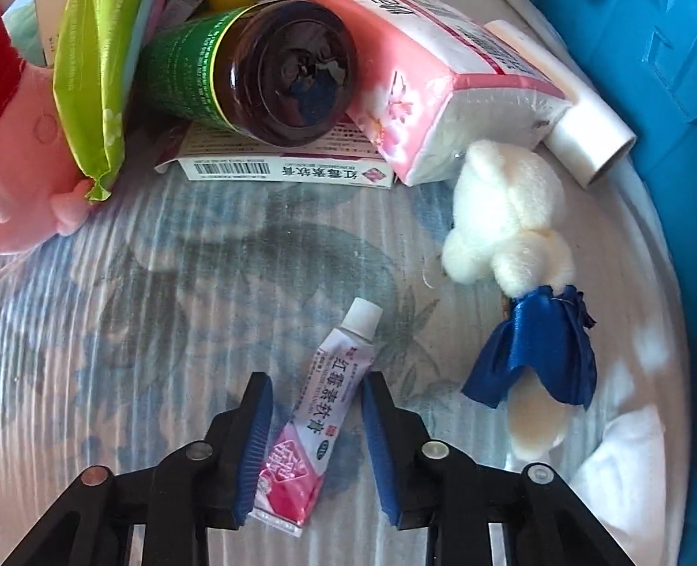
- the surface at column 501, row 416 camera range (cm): 13
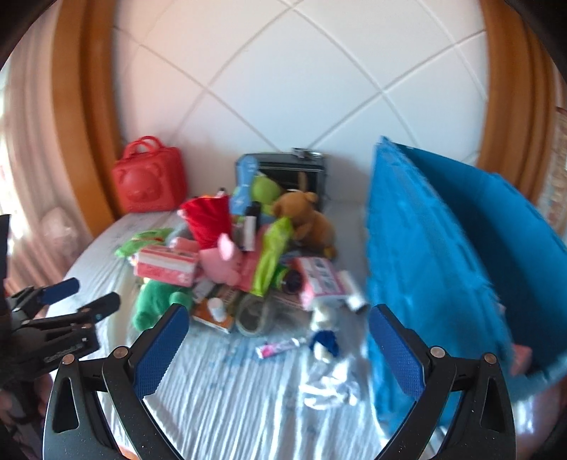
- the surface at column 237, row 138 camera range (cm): 60
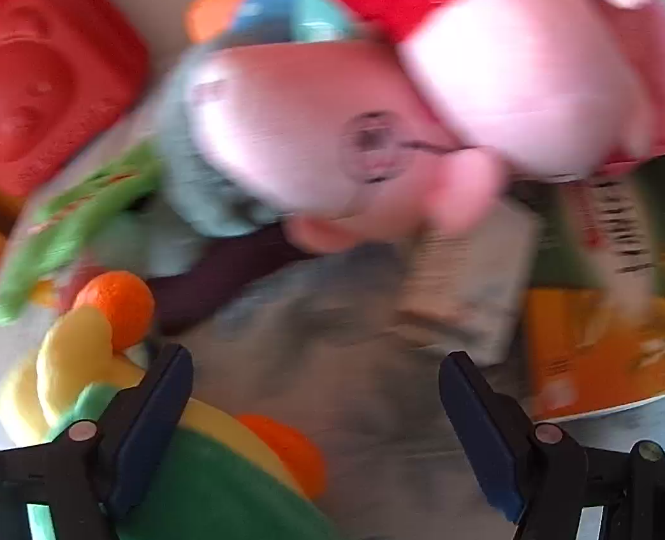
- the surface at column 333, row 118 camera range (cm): 12
